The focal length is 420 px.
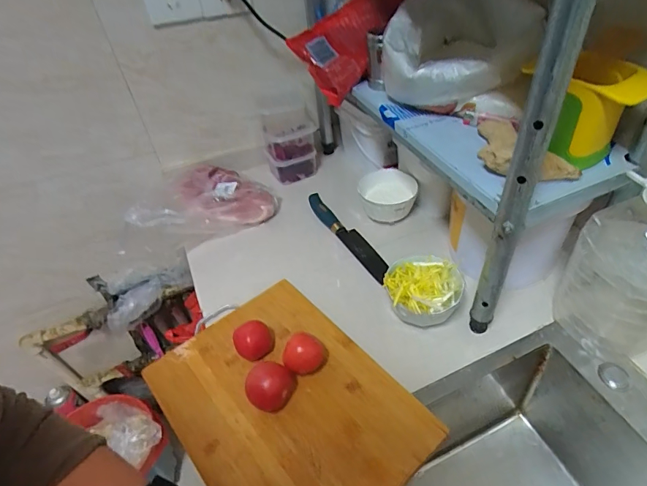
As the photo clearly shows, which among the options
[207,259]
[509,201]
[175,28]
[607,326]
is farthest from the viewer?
[207,259]

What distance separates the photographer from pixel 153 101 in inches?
33.19

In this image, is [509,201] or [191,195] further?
[191,195]

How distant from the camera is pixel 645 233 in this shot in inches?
17.34

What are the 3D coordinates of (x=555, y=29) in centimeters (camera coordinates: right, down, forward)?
(18.2, -16.7, 31.4)

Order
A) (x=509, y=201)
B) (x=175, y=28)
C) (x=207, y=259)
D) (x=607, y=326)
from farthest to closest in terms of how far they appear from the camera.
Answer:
(x=207, y=259)
(x=175, y=28)
(x=607, y=326)
(x=509, y=201)

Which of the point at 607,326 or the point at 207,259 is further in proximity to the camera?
the point at 207,259

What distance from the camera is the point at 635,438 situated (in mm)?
493

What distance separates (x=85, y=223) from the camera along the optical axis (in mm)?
940

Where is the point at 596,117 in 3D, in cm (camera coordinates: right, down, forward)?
(31.4, -14.4, 45.8)

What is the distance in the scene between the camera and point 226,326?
2.079 ft

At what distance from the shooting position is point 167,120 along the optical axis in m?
0.890

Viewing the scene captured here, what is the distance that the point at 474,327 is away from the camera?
0.597m

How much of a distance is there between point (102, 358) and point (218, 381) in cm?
75.2

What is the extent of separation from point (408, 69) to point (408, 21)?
0.499ft

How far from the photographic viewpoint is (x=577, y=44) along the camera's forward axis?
1.041 feet

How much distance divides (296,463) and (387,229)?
0.452 m

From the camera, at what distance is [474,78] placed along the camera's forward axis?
1.821ft

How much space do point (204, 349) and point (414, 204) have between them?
1.501ft

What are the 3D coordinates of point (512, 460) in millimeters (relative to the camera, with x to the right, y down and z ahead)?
(305, 349, 651)

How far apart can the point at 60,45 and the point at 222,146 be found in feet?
1.034

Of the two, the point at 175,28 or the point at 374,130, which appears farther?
the point at 374,130

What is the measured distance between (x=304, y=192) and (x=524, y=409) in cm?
62.4
